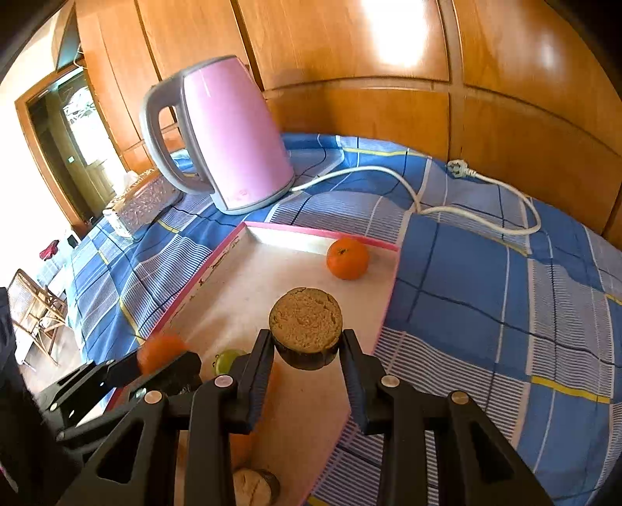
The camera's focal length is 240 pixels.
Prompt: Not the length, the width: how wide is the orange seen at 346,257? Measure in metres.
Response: 0.04 metres

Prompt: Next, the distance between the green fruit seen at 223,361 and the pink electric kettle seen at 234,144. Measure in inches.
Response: 10 inches

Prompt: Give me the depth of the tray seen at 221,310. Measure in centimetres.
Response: 23 centimetres

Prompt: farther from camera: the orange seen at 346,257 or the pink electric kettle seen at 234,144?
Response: the pink electric kettle

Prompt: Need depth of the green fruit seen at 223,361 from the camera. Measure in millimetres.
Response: 160 millimetres

